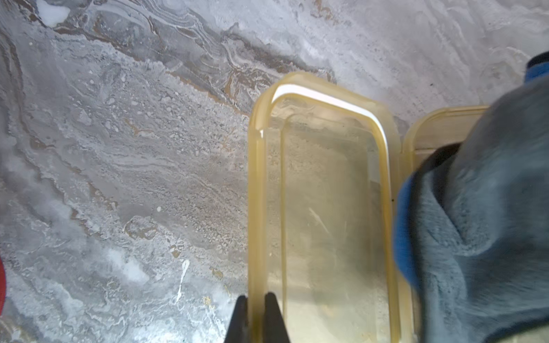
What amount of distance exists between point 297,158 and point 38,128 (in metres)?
0.190

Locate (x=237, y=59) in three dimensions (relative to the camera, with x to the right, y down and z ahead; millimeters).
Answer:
(-32, -88, 194)

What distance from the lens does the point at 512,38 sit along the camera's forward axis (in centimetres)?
28.1

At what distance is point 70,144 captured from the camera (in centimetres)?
15.6

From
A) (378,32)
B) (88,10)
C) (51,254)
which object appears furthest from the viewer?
(378,32)

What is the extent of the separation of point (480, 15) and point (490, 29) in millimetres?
19

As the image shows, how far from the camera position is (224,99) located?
188mm

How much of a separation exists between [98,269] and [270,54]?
20.3cm

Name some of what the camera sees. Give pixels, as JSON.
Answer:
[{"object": "small yellow lunch box", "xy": [330, 212]}]

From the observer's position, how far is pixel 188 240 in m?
0.171

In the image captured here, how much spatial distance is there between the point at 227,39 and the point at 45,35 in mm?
130

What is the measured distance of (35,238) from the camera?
0.478 feet

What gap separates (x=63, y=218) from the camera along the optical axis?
15.1cm

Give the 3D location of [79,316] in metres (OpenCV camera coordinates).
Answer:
(-0.131, 0.091, 0.148)

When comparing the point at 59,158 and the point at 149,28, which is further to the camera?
the point at 149,28

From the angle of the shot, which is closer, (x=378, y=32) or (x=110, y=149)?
(x=110, y=149)

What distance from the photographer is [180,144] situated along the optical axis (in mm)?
176

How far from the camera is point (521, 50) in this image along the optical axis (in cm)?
28.3
